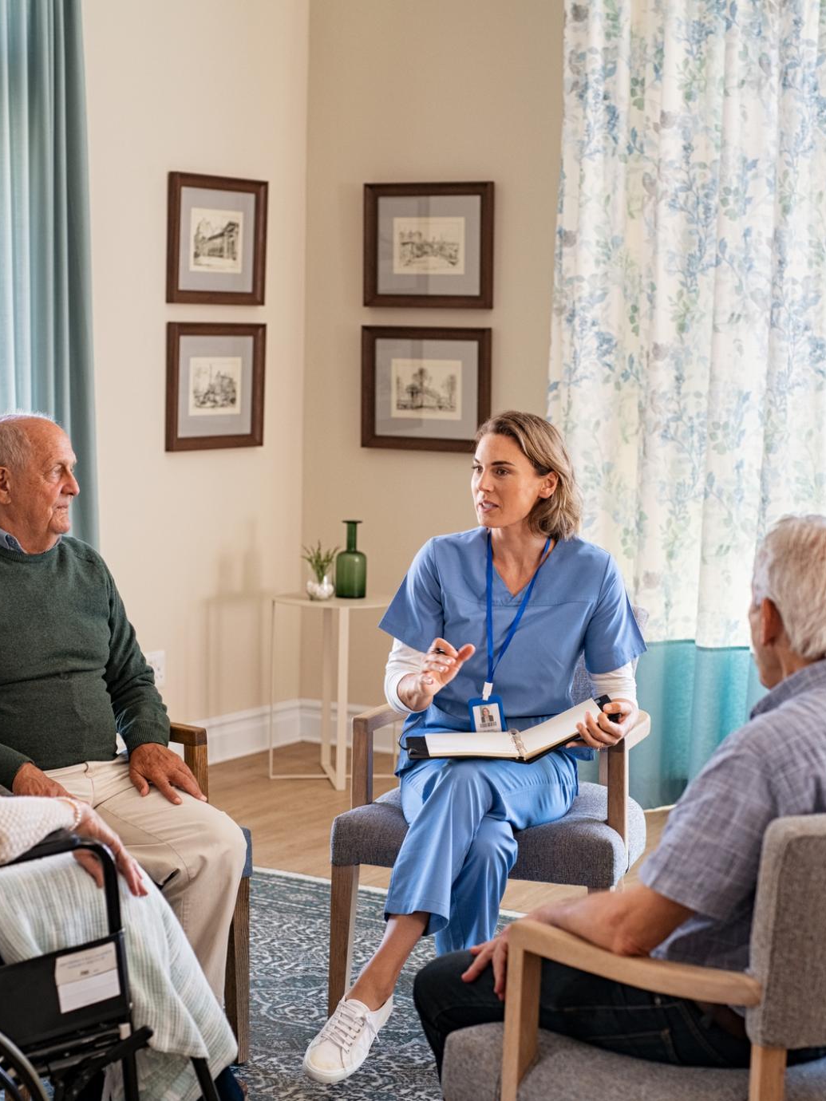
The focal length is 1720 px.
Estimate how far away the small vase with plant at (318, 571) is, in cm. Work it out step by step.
Endpoints: (318, 542), (313, 600)
True size ≈ 19.9 cm
Apparent size = sqrt((318 - 313)^2 + (600 - 542)^2) = 58 px
Distance = focal length * true size / apparent size = 1720 * 19.9 / 58 = 590.1 cm
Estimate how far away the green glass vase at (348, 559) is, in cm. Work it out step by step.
Endpoints: (350, 519), (350, 598)
True size ≈ 26.6 cm
Apparent size = 598 - 519 = 79 px
Distance = focal length * true size / apparent size = 1720 * 26.6 / 79 = 579.1 cm
